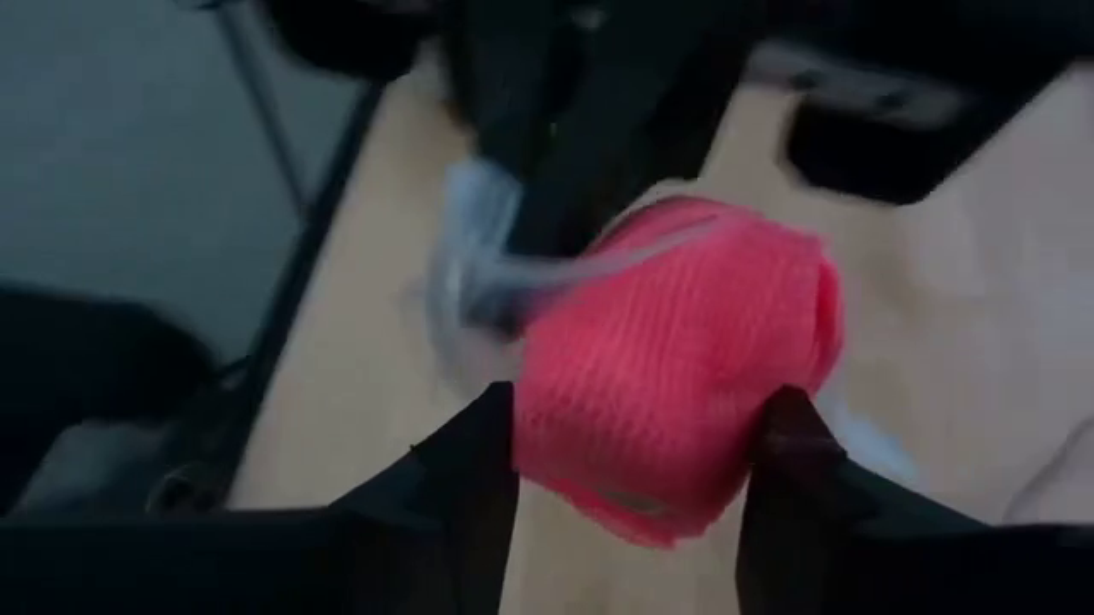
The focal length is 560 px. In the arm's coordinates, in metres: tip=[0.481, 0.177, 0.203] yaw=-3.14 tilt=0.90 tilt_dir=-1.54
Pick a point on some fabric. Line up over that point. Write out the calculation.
Fabric: at (667, 344)
Going straight down, the gripper lands at: (606, 405)
Error right in the picture ~ 0.009 m
Error up in the picture ~ 0.002 m
Picture right, in the arm's axes = (cos(yaw), sin(yaw)) = (cos(-3.14), sin(-3.14)) = (-1.000, -0.002)
Picture up, in the arm's axes = (-sin(yaw), cos(yaw)) = (0.002, -1.000)
Move = error right * picture right + error up * picture up = 0.009 * (-1.000, -0.002) + 0.002 * (0.002, -1.000) = (-0.009, -0.002) m
Goal = tip + move = (0.481, 0.177) + (-0.009, -0.002) = (0.472, 0.175) m
Length of the move = sqrt((-0.009)**2 + (-0.002)**2) = 0.009 m
Already lined up (within 0.02 m)? 0.009 < 0.02, so yes
